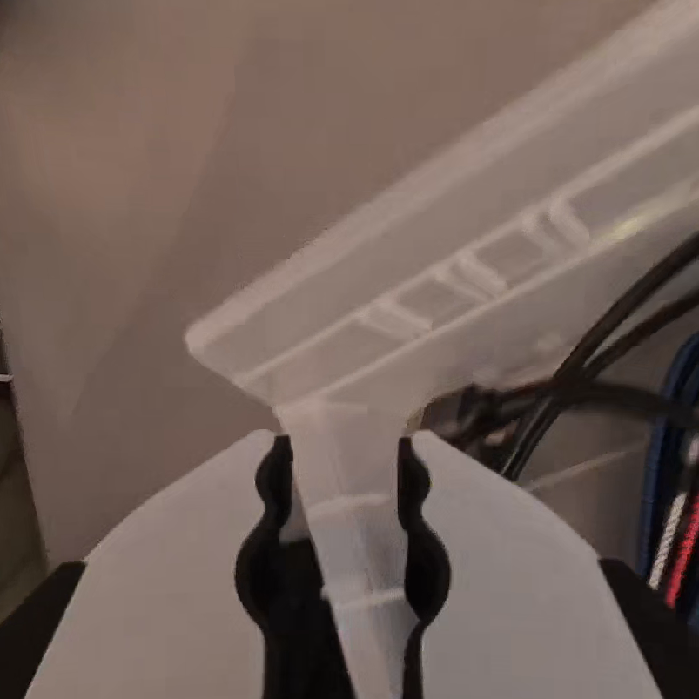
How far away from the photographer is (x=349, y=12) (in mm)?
312

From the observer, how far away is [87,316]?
37.5 cm

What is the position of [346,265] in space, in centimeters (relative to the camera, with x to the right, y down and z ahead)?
(-0.1, -1.7, 16.7)

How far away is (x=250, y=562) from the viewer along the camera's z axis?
9.2cm

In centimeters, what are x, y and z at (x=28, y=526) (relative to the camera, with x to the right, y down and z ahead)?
(-22.0, 12.4, 46.7)

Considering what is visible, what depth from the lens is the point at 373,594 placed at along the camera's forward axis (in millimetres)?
202

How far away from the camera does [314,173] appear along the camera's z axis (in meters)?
0.307

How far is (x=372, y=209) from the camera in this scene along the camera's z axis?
161 millimetres

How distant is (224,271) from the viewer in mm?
326

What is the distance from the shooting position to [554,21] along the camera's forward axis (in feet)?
0.854

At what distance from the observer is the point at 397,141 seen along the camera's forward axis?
0.944 feet
